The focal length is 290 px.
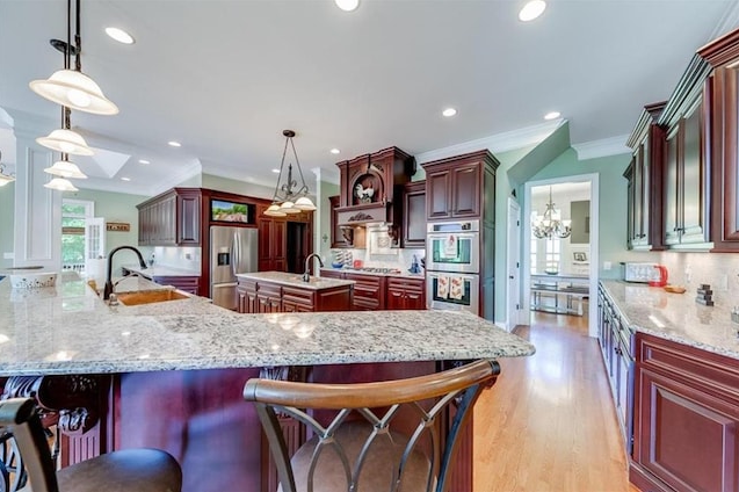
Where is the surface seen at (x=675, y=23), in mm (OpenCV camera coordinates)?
(2104, -1527, 1987)

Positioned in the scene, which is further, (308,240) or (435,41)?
(308,240)

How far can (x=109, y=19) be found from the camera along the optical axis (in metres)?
1.98

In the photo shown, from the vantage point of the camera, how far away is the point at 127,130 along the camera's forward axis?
12.9ft

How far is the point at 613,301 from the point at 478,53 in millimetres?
2238

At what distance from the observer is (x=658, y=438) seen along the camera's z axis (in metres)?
1.48

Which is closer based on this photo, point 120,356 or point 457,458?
point 120,356

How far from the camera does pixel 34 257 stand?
3.52 m

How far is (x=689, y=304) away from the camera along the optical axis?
6.85 feet

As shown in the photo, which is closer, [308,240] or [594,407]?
[594,407]

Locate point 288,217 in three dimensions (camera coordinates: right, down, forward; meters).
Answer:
(-2.00, -0.70, 7.07)

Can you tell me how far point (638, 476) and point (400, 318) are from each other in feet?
5.56

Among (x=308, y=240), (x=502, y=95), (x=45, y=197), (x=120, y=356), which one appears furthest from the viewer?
(x=308, y=240)

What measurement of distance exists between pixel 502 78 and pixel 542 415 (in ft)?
9.48

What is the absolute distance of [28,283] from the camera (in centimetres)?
212

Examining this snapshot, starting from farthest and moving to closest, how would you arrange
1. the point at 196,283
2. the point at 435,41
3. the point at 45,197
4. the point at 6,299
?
the point at 196,283
the point at 45,197
the point at 435,41
the point at 6,299

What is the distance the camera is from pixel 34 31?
2111 mm

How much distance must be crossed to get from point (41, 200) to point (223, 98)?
108 inches

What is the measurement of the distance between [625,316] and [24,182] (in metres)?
6.03

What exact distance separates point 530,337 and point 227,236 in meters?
5.47

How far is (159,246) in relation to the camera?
262 inches

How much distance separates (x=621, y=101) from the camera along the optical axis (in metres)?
3.01

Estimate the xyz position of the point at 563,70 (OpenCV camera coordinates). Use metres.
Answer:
(1.68, -1.52, 2.51)
